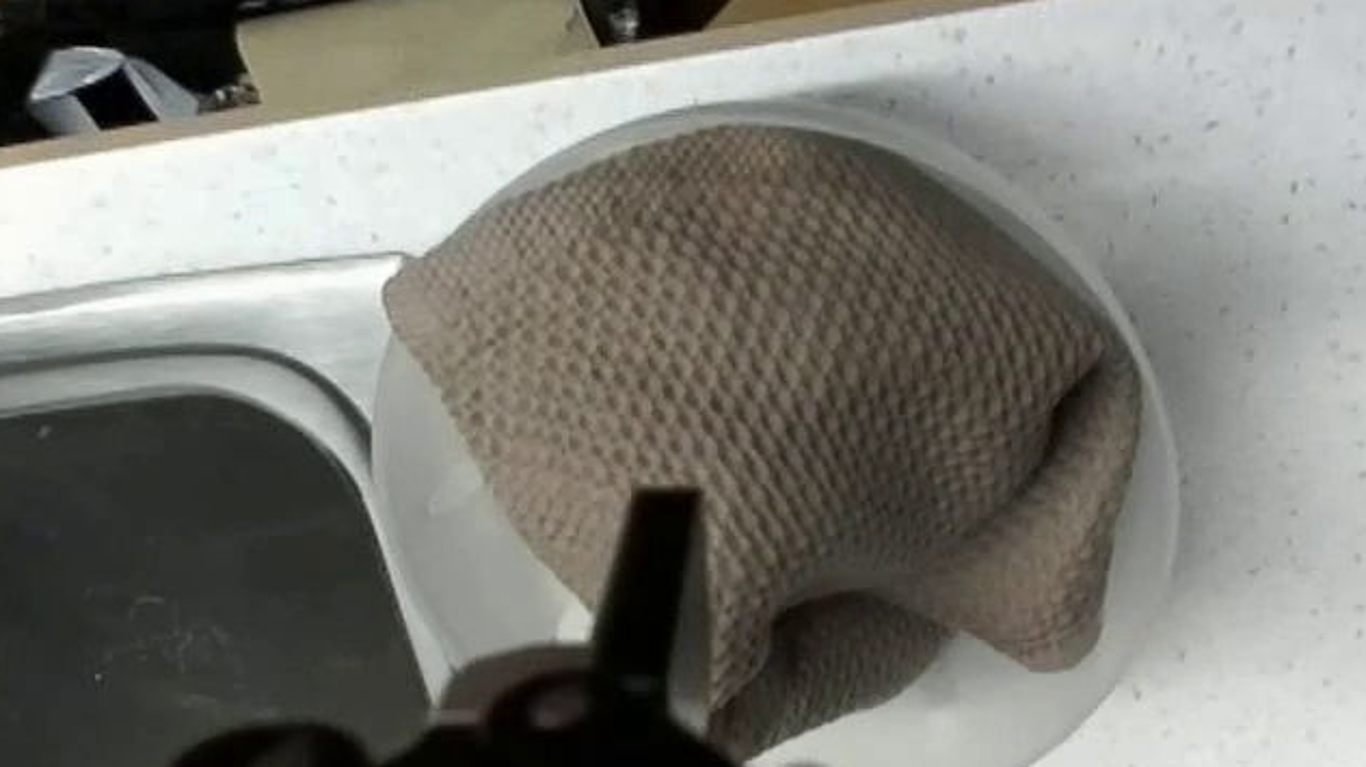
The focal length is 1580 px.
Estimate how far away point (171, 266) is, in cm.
47.1
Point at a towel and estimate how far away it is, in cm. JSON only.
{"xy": [740, 318], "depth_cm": 35.1}
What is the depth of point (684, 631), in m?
0.136
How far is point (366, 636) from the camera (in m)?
0.601
